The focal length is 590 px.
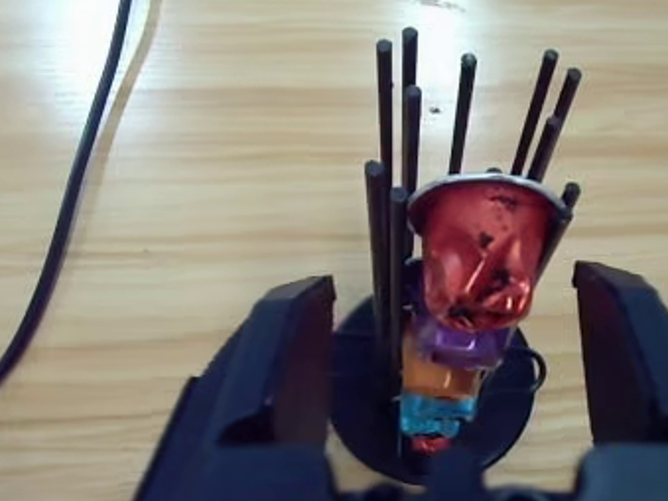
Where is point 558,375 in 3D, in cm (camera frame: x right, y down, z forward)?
(12.1, 6.7, 29.8)

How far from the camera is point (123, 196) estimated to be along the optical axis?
14.63 inches

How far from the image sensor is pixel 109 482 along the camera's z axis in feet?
0.958

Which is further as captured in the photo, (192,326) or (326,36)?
(326,36)

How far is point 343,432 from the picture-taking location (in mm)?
287

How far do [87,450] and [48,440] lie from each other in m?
0.020

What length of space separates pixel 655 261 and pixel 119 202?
1.037 feet

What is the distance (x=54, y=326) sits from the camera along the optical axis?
334 mm

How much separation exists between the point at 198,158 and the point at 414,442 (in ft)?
0.721

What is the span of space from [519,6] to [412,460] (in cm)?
33.9

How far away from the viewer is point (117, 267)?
349 millimetres

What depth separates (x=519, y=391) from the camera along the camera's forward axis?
28.5 centimetres

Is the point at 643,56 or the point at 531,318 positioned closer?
the point at 531,318

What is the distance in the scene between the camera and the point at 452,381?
168 millimetres

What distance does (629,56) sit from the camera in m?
0.406

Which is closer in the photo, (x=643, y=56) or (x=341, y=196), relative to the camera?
(x=341, y=196)

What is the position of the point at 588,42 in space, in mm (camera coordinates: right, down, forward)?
(183, -152, 415)
